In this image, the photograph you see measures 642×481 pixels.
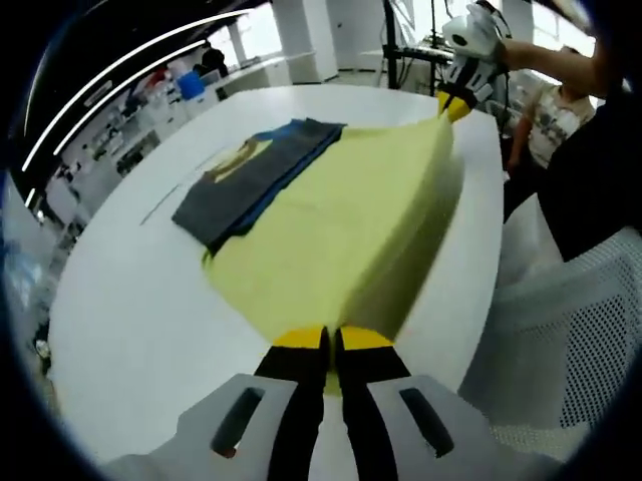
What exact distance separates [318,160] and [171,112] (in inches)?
88.73

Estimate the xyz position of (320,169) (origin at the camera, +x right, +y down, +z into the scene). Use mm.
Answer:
(-14, -97, 302)

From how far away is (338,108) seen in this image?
18.11 inches

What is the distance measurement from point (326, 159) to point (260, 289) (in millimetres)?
215

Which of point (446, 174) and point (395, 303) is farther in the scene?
point (446, 174)

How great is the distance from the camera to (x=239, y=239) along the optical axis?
9.76 inches

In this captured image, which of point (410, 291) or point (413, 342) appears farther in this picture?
point (410, 291)

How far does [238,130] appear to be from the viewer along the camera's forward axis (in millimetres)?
484

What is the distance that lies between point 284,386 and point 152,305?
0.28 meters

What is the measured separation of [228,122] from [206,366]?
26.22 inches

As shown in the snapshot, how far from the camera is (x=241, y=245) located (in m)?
0.24

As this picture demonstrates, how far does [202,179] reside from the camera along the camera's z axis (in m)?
0.35

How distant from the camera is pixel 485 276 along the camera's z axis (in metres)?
0.18

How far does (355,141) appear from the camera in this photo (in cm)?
33.3

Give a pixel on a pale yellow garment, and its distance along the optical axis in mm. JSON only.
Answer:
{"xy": [342, 215], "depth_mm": 233}

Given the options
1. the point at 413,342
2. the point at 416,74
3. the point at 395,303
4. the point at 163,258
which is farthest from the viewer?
the point at 416,74

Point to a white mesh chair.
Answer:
(573, 341)

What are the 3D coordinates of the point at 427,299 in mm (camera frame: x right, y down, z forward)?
(91, 58, 177)

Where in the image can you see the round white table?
(130,301)

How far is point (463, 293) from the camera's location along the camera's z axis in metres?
0.17
